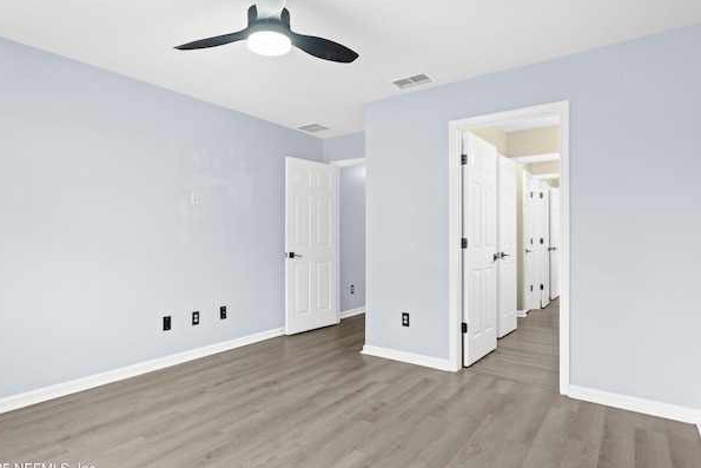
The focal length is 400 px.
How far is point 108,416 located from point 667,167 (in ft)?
13.0

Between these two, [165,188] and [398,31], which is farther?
[165,188]

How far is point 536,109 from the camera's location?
3102mm

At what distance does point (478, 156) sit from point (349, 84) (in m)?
1.38

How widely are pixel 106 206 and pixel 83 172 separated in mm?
307

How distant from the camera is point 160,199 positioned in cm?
361

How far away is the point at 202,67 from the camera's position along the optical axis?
3.19 metres

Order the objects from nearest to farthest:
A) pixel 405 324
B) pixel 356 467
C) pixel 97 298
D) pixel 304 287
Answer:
1. pixel 356 467
2. pixel 97 298
3. pixel 405 324
4. pixel 304 287

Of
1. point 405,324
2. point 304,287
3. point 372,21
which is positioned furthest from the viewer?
point 304,287

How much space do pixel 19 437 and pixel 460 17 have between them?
11.9ft

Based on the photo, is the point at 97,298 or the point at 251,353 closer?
the point at 97,298

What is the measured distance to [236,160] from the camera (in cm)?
430

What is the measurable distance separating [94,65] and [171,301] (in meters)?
2.06

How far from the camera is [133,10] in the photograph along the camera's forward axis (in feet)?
7.72

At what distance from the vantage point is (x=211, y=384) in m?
3.14

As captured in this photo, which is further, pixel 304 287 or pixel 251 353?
pixel 304 287

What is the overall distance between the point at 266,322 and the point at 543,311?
4293 mm

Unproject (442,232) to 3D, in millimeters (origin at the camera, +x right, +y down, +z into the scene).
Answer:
(812, -10, 3546)

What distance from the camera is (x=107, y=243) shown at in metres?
3.22

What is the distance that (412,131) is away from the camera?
3728mm

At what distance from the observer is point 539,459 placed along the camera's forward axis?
81.8 inches

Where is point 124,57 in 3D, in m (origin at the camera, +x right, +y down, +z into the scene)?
(-1.70, -1.33, 2.99)

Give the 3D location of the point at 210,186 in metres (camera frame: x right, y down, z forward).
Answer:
(-1.43, -0.48, 4.04)
